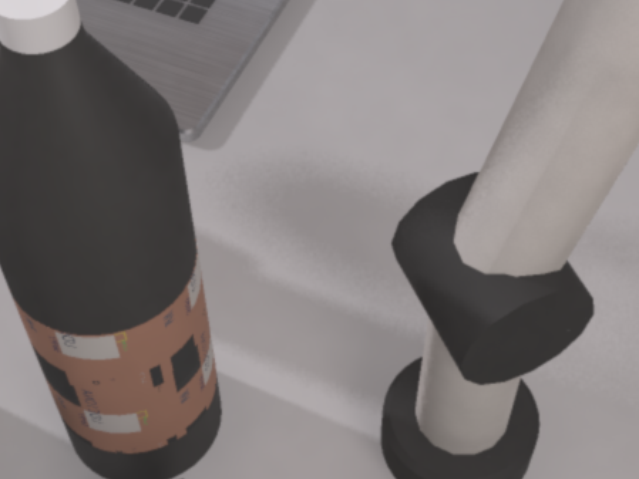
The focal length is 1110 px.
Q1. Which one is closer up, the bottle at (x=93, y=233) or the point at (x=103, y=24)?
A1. The bottle at (x=93, y=233)

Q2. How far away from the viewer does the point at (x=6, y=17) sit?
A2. Approx. 0.385 meters

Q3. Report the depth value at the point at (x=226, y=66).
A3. Approx. 0.798 meters

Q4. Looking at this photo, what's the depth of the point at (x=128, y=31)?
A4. Approx. 0.820 meters

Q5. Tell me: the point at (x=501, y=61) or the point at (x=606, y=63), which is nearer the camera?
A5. The point at (x=606, y=63)

